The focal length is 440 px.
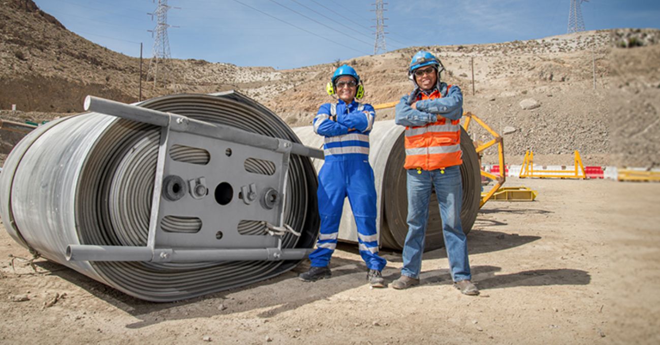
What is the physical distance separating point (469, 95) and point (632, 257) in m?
51.5

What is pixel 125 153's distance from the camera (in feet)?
11.8

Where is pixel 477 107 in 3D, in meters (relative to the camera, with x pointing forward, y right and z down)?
(44.86, 15.05, -6.59)

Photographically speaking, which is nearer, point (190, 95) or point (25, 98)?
point (190, 95)

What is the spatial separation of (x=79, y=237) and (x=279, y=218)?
1856mm

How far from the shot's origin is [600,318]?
3.23 m

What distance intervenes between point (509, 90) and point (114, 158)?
50.4 meters

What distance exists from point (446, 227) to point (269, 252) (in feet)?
5.71

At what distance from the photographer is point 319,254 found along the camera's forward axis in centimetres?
462

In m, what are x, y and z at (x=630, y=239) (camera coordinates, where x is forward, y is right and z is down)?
(1.14, 0.78, 0.17)

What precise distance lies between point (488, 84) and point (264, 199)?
185 ft

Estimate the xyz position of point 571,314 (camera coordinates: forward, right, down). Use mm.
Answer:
(3353, 1846, 1086)

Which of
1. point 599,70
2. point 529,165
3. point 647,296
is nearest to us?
point 647,296

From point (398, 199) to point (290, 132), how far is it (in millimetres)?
1686

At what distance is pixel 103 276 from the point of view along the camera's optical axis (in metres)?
3.29

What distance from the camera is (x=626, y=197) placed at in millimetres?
1150

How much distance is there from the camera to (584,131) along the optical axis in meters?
37.0

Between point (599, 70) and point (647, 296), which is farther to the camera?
point (599, 70)

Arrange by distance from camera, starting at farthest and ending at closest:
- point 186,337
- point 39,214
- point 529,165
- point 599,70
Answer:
1. point 599,70
2. point 529,165
3. point 39,214
4. point 186,337

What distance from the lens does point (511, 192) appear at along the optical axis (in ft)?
42.8

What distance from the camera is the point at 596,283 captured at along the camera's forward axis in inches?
167

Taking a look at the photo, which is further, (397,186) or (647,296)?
(397,186)

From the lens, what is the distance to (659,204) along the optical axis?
42.6 inches
